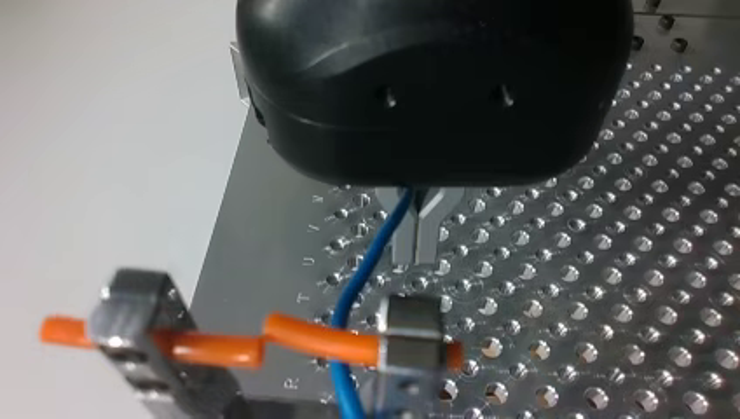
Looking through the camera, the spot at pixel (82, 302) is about 0.241 meters away.
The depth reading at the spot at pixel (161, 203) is 0.280 meters.
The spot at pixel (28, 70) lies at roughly 0.359 meters from the camera.
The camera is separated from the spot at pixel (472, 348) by 0.226 meters.
